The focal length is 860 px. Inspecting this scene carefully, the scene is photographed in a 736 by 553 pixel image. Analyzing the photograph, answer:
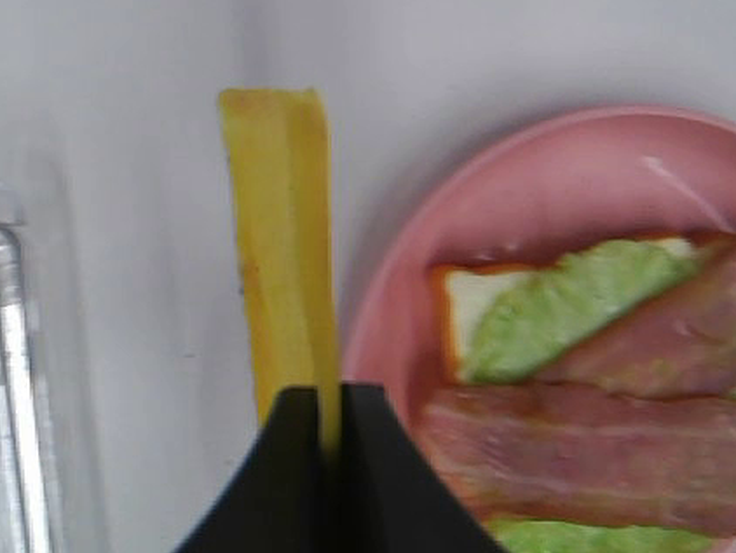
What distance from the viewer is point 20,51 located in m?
0.28

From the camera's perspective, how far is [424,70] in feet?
1.01

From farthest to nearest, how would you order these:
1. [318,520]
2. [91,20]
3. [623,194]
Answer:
[623,194] > [91,20] > [318,520]

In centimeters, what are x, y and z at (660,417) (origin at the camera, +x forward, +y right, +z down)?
(29.9, 9.7, 4.7)

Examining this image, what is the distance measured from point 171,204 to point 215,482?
96 mm

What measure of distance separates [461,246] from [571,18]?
96 millimetres

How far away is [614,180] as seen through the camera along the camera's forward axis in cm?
31.8

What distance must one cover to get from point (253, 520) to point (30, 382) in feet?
0.72

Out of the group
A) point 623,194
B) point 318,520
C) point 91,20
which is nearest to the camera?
point 318,520

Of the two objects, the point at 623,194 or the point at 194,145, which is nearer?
the point at 194,145

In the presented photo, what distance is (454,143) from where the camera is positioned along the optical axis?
312 millimetres

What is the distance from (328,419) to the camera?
107 millimetres

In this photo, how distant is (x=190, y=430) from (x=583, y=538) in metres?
0.14

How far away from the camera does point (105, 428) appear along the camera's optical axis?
28.8 cm

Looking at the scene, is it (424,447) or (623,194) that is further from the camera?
(623,194)

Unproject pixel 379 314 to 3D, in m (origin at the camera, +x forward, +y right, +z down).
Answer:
(0.291, 0.004, 0.013)

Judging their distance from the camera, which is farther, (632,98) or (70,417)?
(632,98)

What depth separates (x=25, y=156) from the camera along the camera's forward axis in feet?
0.91

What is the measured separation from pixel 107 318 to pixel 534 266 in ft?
0.48

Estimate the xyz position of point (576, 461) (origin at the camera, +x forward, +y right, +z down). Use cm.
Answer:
(29.2, 6.8, 6.0)

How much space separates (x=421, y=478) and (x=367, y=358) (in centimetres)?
19.5

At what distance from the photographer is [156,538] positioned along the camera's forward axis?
0.967 ft

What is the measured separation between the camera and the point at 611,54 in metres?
0.32
